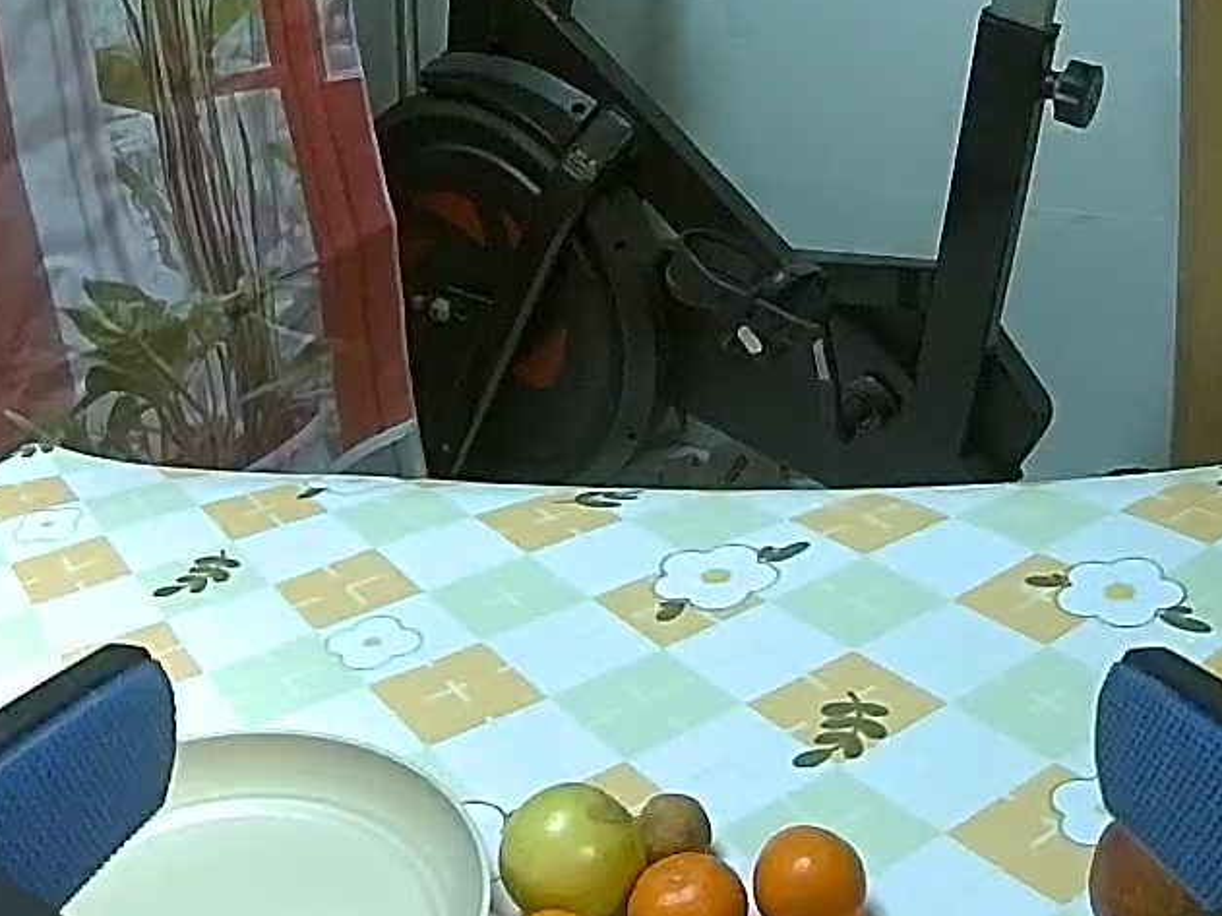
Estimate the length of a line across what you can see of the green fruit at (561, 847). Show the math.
Actual size ~ 4.5 cm
Endpoints: (502, 838), (643, 861)
Apparent size = sqrt((643 - 502)**2 + (861 - 838)**2) = 143 px
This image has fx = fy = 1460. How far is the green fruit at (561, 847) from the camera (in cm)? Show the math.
Depth = focal length * actual size / apparent size = 1460 * 4.5 / 143 = 45.9 cm
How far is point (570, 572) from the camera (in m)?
0.666
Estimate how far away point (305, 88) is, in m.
1.381
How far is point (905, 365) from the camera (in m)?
1.320
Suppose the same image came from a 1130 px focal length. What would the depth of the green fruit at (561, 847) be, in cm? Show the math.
Depth = focal length * actual size / apparent size = 1130 * 4.5 / 143 = 35.6 cm
